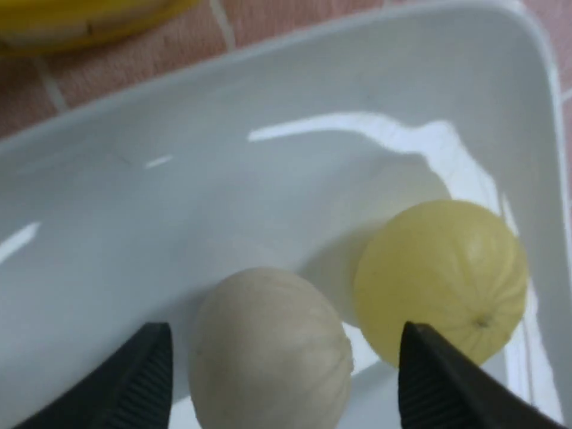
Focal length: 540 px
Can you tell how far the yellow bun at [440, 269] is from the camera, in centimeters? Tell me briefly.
From where the picture was taken, the yellow bun at [440, 269] is about 15.4 centimeters away.
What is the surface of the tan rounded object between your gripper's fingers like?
It looks wrinkled, with fine creases across it.
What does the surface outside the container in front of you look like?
Reddish-brown with pale lines
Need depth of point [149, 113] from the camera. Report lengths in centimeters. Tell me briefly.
Measured from the camera, point [149, 113] is 14.3 centimeters away.
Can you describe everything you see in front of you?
I see a shiny white container holding two rounded objects, one tan and one yellow, near the dark tips of my gripper. Part of another yellow object shows at the top left. The surface outside the container is reddish-brown with pale lines.
